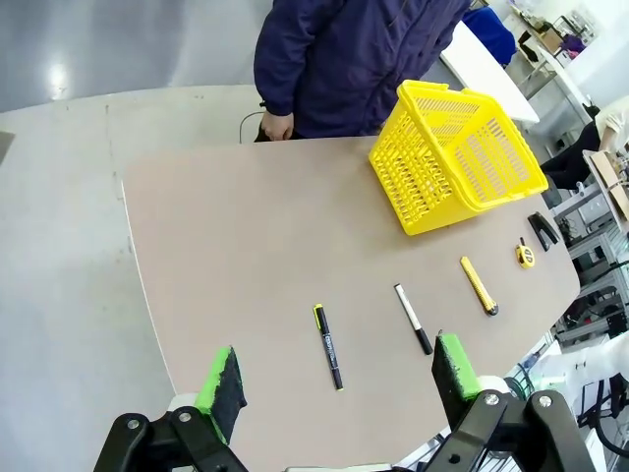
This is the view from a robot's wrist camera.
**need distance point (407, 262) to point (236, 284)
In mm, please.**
approx. 325 millimetres

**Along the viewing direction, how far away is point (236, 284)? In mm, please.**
approx. 498 millimetres

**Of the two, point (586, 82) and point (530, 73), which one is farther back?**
point (530, 73)

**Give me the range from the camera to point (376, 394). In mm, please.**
approx. 525 millimetres

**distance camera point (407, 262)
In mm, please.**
approx. 652 millimetres

